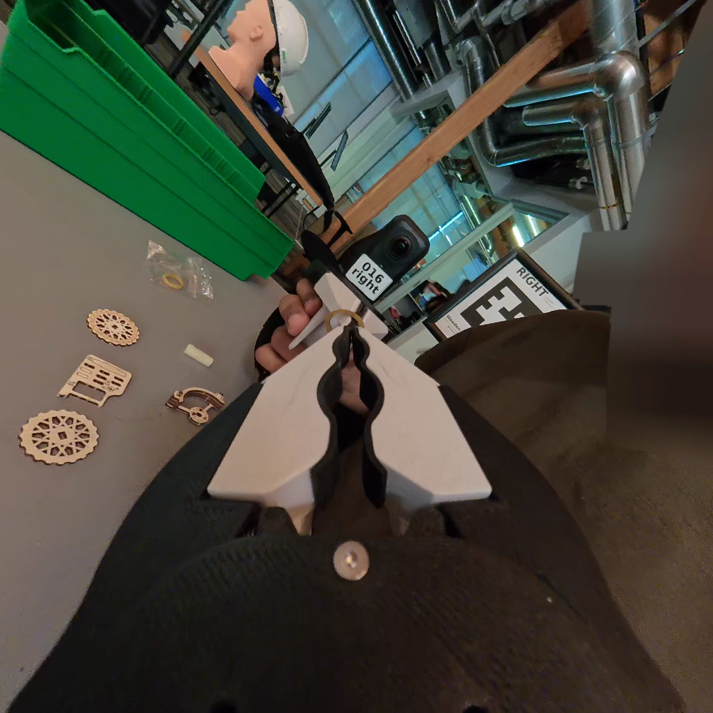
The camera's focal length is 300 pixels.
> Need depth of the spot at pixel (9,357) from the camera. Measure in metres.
The camera is 0.168 m from the spot at pixel (9,357).
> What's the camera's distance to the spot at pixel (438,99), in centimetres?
359.6 cm or so.
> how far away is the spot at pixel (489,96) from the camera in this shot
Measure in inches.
Approximately 88.4 in.
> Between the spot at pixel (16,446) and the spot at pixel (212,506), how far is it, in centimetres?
16.6 cm
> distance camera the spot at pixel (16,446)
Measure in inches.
5.9 in or so.
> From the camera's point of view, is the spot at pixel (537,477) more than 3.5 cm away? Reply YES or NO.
YES.
